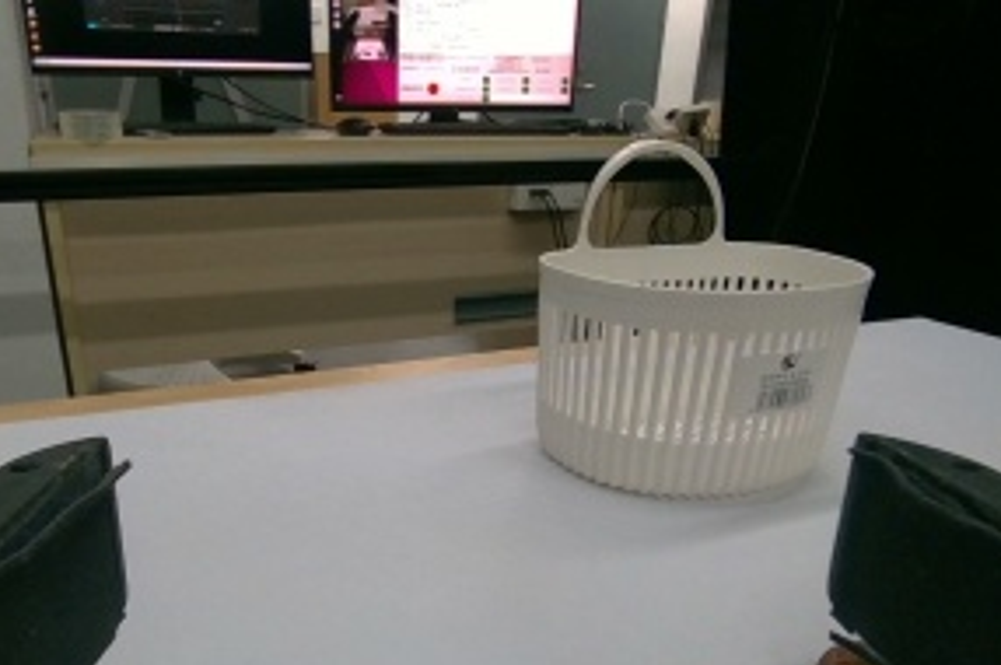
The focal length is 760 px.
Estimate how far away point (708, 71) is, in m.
2.89
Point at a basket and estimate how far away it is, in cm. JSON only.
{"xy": [694, 334], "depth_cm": 32.4}
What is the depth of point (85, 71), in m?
1.60
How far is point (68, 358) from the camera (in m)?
1.40
